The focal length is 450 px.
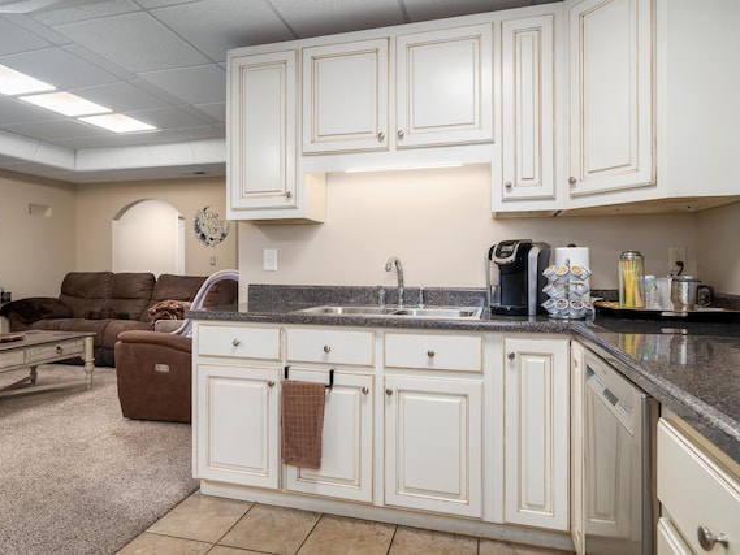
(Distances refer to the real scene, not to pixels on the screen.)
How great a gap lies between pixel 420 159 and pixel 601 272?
40.6 inches

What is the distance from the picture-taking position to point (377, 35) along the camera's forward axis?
2182 millimetres

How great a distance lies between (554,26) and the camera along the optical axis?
6.54 ft

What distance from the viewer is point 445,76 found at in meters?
2.10

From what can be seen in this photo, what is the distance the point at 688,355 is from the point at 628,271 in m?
0.92

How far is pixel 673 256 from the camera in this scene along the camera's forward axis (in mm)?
2114

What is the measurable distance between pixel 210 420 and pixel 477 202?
1698mm

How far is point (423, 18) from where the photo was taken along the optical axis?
2304 millimetres

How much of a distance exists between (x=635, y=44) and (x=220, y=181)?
17.4ft

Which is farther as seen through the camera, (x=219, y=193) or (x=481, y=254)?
(x=219, y=193)

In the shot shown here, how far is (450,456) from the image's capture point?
179cm

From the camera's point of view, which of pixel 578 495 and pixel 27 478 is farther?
pixel 27 478

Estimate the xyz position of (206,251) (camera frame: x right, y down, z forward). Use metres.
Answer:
(-2.23, -0.35, 6.16)

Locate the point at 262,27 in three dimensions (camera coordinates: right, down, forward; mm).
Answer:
(-555, -1282, 2327)

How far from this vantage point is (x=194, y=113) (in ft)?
13.4

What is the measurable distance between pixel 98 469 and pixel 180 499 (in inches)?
24.9

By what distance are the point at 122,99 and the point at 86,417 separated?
8.16 feet

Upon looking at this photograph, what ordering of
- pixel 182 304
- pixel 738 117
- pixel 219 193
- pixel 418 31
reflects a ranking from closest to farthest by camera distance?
pixel 738 117, pixel 418 31, pixel 182 304, pixel 219 193

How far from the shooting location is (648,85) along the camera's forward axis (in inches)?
66.2

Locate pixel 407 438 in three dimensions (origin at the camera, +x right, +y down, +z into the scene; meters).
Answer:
(0.15, 0.65, 1.84)

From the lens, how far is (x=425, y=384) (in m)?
1.81

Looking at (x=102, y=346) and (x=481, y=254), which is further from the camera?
(x=102, y=346)

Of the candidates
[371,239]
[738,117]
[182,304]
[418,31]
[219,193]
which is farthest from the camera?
[219,193]
